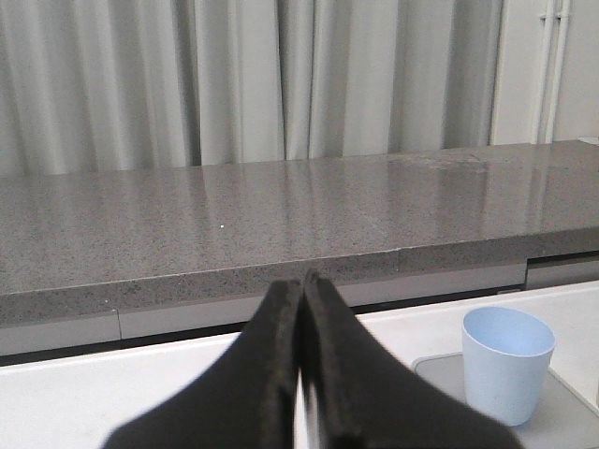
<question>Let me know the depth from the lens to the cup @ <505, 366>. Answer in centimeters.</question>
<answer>38.0 cm</answer>
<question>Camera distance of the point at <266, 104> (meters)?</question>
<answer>1.138 m</answer>
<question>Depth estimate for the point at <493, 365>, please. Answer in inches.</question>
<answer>15.2 in</answer>
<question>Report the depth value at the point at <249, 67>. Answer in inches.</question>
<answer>43.2 in</answer>
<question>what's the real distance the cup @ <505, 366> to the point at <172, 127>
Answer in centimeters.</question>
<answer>93.3 cm</answer>
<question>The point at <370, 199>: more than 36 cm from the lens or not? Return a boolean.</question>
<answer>true</answer>
